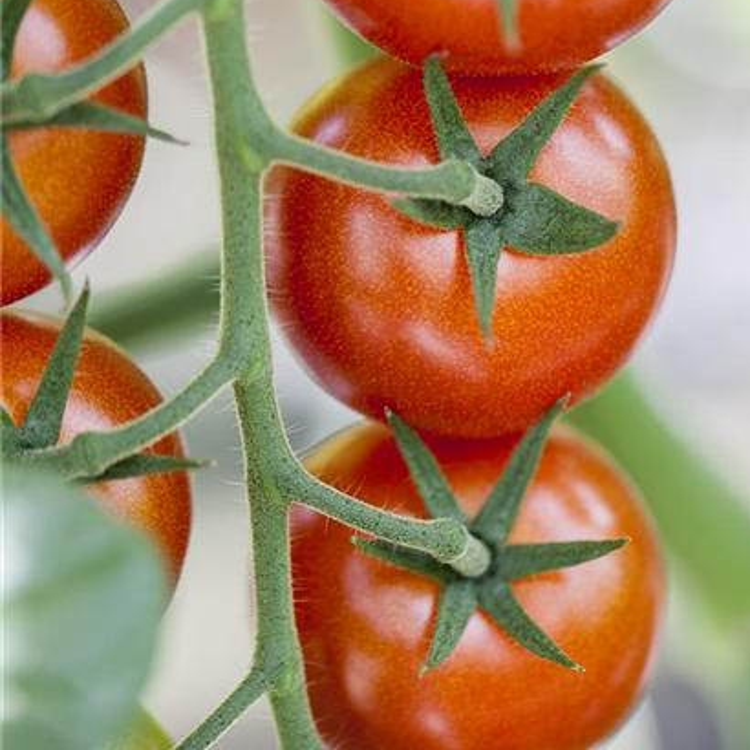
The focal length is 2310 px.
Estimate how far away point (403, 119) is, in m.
0.205
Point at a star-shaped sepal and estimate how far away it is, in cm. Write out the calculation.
Position in the image: (522, 196)
Edges: (434, 57), (489, 335)
Size in pixels = sqrt((489 - 434)^2 + (335 - 57)^2) = 283 px
Physical size: about 2.4 cm
Distance from the camera = focal length * physical size / size in pixels = 2310 * 2.4 / 283 = 19.6 cm
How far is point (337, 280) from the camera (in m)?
0.207
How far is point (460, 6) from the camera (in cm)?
18.7
